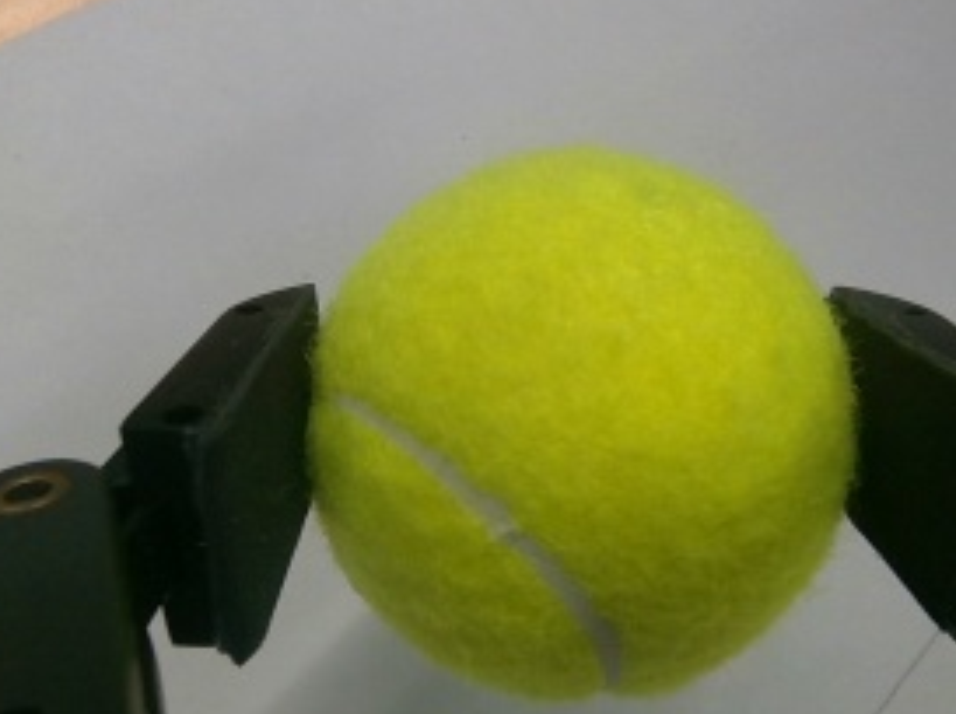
Need depth of the tennis ball from the camera.
(A) 0.079 m
(B) 0.036 m
(A) 0.079 m
Could you tell me the width of the tennis ball?
(A) 0.066 m
(B) 0.042 m
(A) 0.066 m
